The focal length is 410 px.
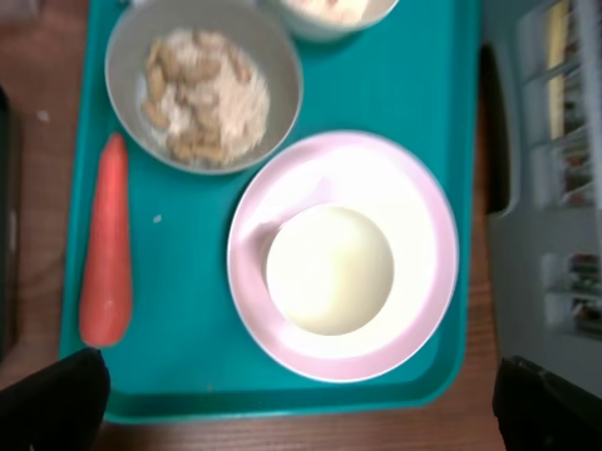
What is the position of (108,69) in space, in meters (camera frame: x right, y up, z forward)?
(-0.112, 0.091, 0.236)

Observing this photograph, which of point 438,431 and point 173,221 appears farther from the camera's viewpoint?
point 438,431

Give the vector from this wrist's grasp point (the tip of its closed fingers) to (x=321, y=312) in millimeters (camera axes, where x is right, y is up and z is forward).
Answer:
(12, -15, 134)

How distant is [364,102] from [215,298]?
0.20 m

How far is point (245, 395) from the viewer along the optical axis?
0.30 meters

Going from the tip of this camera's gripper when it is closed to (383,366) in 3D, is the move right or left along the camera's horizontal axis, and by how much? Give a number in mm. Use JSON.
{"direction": "right", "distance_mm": 65}

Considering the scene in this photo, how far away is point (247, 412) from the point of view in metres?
0.29

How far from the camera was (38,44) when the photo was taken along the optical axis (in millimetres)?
270

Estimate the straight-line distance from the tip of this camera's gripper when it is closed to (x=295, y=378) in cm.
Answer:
23.1

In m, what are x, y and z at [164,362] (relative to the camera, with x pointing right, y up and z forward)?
(-0.095, -0.096, 0.285)

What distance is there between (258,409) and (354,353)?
8.4 cm

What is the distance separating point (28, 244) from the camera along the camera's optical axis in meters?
0.27

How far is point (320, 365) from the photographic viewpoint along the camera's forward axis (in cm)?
30.9

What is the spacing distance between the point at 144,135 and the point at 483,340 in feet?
1.07

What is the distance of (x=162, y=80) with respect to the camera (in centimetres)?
27.8

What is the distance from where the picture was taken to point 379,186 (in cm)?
32.9

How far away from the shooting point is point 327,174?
0.32 meters

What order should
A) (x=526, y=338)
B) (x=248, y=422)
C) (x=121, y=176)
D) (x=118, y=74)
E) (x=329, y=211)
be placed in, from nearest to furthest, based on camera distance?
(x=329, y=211)
(x=118, y=74)
(x=121, y=176)
(x=248, y=422)
(x=526, y=338)

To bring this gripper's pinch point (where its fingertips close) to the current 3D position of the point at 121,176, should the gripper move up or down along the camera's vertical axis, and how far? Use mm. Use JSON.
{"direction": "up", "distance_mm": 67}

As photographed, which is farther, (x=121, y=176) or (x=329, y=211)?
(x=121, y=176)

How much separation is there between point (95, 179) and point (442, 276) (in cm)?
27.1

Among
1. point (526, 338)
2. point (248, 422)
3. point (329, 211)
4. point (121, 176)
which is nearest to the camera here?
point (329, 211)

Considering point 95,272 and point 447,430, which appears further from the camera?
point 447,430

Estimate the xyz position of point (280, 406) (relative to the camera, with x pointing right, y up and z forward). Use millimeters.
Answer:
(-15, -133, 297)

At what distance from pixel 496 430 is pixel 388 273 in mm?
237

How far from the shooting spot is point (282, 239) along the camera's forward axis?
22.2cm

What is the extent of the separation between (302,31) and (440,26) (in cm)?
13.9
